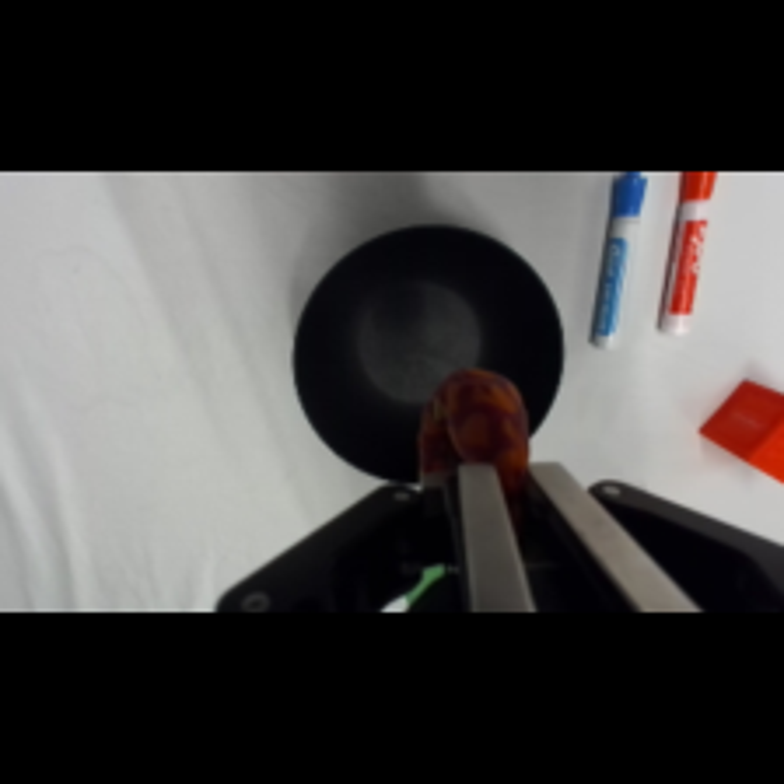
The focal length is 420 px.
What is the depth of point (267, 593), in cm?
8.0
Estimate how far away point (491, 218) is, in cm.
30.1
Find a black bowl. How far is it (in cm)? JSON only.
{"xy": [411, 309], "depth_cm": 31.7}
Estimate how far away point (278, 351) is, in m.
0.328
